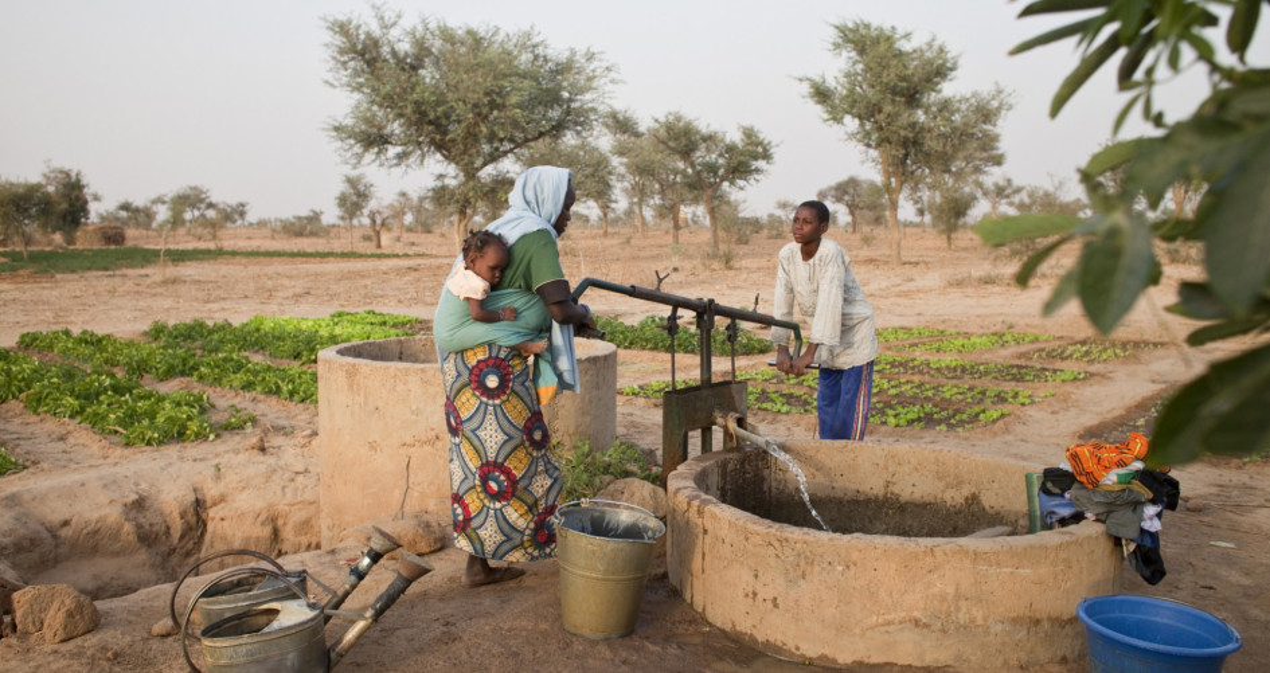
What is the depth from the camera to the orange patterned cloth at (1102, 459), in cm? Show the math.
Edge pixels: (1065, 459), (1149, 442)
Real span parallel to the image plane ≈ 30.1 cm
Apparent span = √((1149 − 1065)² + (459 − 442)²) = 86 px
Focal length ≈ 890 px
Depth = focal length × real span / apparent span = 890 × 30.1 / 86 = 311.5 cm
